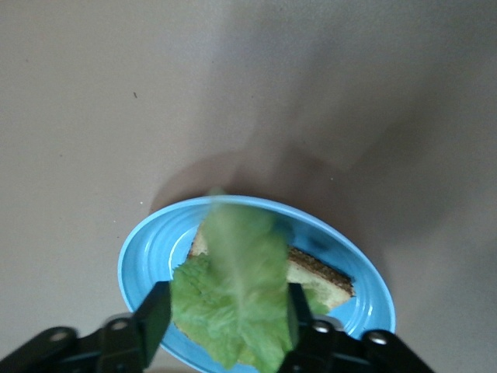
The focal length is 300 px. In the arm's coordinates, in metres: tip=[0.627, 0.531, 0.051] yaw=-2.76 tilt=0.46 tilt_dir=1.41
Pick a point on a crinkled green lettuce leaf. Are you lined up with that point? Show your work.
Crinkled green lettuce leaf: pixel (241, 295)
Spot straight below the gripper: (242, 264)
Offset right in the image ~ -0.002 m
Offset up in the image ~ -0.025 m
Image right, in the arm's axes = (cos(yaw), sin(yaw)) = (cos(-2.76), sin(-2.76)) = (-0.928, -0.372)
Image up, in the arm's axes = (-sin(yaw), cos(yaw)) = (0.372, -0.928)
Move = offset right * image right + offset up * image up = -0.002 * (-0.928, -0.372) + (-0.025) * (0.372, -0.928) = (-0.007, 0.024) m
New position = tip + move = (0.627, 0.531) + (-0.007, 0.024) = (0.620, 0.555) m
Length of the move = sqrt((-0.007)**2 + 0.024**2) = 0.025 m
Lined up (within 0.02 m)? 0.025 >= 0.02, so no
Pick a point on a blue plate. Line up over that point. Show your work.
Blue plate: pixel (147, 257)
Spot straight below the gripper: (242, 264)
Offset right in the image ~ -0.076 m
Offset up in the image ~ -0.021 m (measured parallel to the ground, though from here the point appears above the landing spot)
Image right, in the arm's axes = (cos(yaw), sin(yaw)) = (cos(-2.76), sin(-2.76)) = (-0.928, -0.372)
Image up, in the arm's axes = (-sin(yaw), cos(yaw)) = (0.372, -0.928)
Move = offset right * image right + offset up * image up = -0.076 * (-0.928, -0.372) + (-0.021) * (0.372, -0.928) = (0.063, 0.048) m
New position = tip + move = (0.627, 0.531) + (0.063, 0.048) = (0.690, 0.579) m
Length of the move = sqrt(0.063**2 + 0.048**2) = 0.079 m
Already lined up (within 0.02 m)? 0.079 >= 0.02, so no
